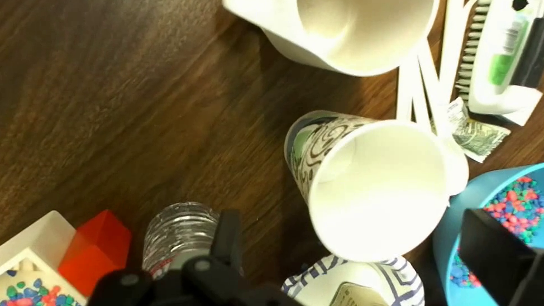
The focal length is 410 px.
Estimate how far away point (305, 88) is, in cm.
32.5
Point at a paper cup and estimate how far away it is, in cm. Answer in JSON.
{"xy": [394, 209], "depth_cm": 25.6}
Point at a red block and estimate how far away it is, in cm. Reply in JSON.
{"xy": [96, 254], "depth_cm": 26.3}
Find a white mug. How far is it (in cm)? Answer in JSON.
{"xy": [344, 18], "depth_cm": 30.8}
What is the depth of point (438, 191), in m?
0.243
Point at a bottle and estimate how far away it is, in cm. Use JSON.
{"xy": [182, 226], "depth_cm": 28.2}
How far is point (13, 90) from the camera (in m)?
0.277
